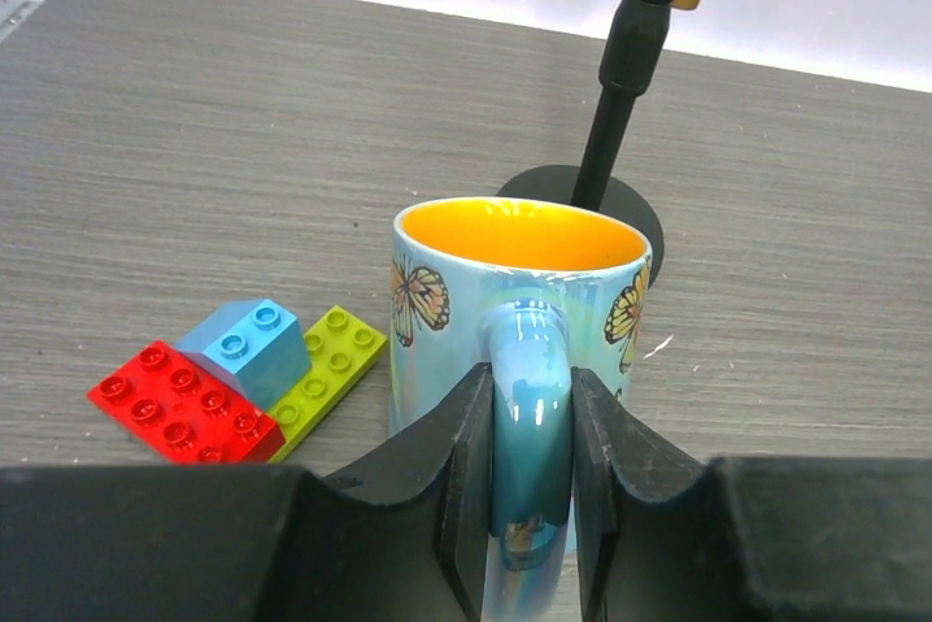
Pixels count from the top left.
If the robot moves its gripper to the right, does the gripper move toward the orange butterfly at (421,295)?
no
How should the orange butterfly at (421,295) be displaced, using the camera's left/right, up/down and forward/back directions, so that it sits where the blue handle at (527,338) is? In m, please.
right by 0.030 m, down by 0.011 m, back by 0.020 m
